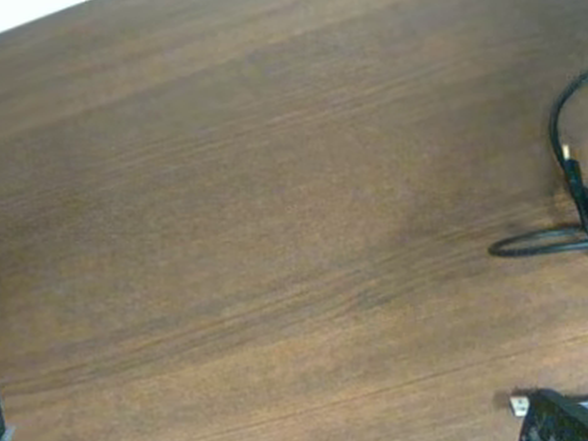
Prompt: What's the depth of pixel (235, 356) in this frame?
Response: 16.7 inches.

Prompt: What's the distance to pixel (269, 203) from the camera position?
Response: 18.4 inches.

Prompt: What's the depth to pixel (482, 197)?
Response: 17.2 inches.

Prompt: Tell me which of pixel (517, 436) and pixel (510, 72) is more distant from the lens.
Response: Pixel (510, 72).

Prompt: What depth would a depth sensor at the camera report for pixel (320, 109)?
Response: 19.5 inches.

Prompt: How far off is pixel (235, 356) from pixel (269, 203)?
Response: 5.2 inches.

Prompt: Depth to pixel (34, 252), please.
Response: 19.3 inches.

